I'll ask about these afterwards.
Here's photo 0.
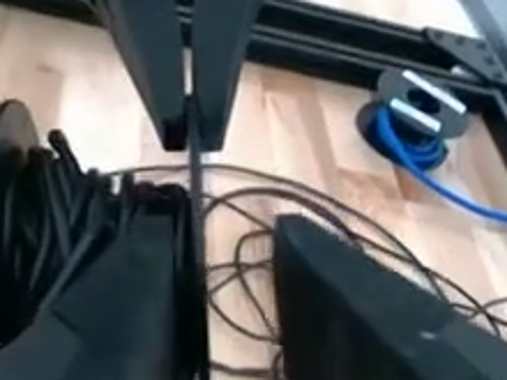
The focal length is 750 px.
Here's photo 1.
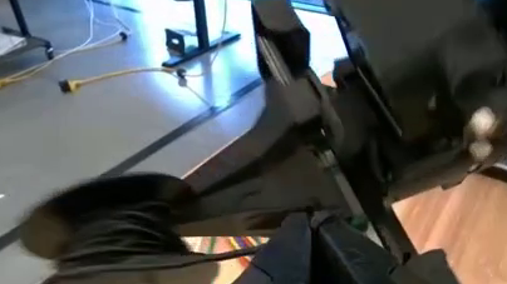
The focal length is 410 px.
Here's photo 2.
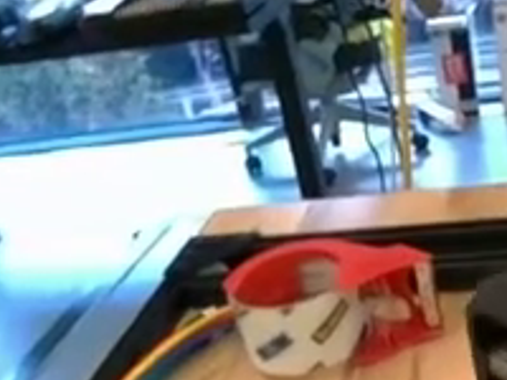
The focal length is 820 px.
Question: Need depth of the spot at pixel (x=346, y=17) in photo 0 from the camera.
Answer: The camera is separated from the spot at pixel (x=346, y=17) in photo 0 by 604 mm.

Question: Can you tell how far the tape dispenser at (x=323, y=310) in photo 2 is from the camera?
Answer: The camera sees the tape dispenser at (x=323, y=310) in photo 2 at a depth of 506 mm.

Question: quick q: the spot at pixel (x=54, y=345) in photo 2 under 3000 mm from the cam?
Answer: Yes.

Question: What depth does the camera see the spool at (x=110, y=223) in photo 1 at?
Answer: From the look of it, the spool at (x=110, y=223) in photo 1 is 142 mm from the camera.

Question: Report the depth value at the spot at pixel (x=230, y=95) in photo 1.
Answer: Along the camera's viewing axis, the spot at pixel (x=230, y=95) in photo 1 is 2529 mm out.

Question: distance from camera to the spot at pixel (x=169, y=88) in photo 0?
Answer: The camera sees the spot at pixel (x=169, y=88) in photo 0 at a depth of 125 mm.

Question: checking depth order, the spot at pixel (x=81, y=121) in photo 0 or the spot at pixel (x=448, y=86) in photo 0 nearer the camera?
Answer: Of the spot at pixel (x=448, y=86) in photo 0 and the spot at pixel (x=81, y=121) in photo 0, the one nearer the lens is the spot at pixel (x=81, y=121) in photo 0.

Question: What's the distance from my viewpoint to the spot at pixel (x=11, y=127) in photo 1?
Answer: Relative to the camera, the spot at pixel (x=11, y=127) in photo 1 sits at a depth of 2267 mm.

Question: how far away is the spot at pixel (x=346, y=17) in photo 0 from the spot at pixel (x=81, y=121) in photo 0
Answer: Between the spot at pixel (x=81, y=121) in photo 0 and the spot at pixel (x=346, y=17) in photo 0, the distance is 260 mm.

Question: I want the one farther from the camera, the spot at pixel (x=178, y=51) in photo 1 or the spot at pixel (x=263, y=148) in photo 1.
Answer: Of the spot at pixel (x=178, y=51) in photo 1 and the spot at pixel (x=263, y=148) in photo 1, the more remote from the camera is the spot at pixel (x=178, y=51) in photo 1.

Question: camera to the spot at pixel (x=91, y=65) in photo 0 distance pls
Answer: The depth of the spot at pixel (x=91, y=65) in photo 0 is 482 mm.

